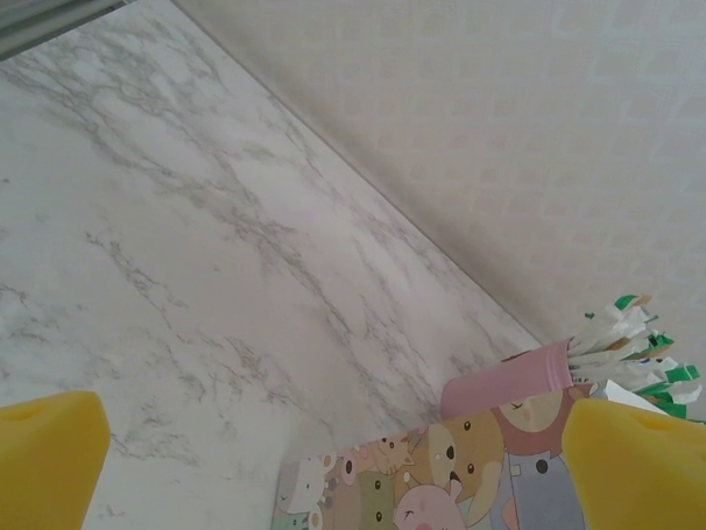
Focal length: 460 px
What's the lateral misalignment of the pink cup relative to the jaws? (Unit: millimeters)

right: 200 mm

How far ahead of your fingertips is the pink cup, counting only the way the gripper faces? (Unit: millimeters)

approx. 282 mm

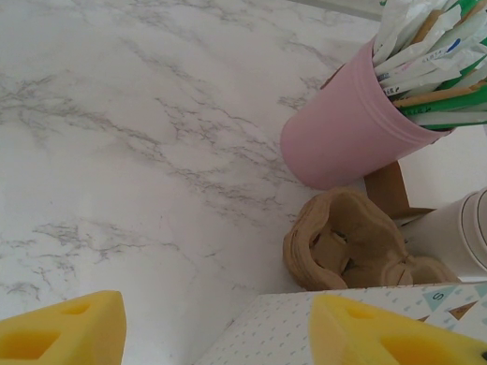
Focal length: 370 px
What's the lateral misalignment of the pink cup relative to the jaws? (Unit: millimeters)

right: 119 mm

How far ahead of your fingertips is the pink cup, counting only the way the gripper faces? (Unit: millimeters)

approx. 259 mm

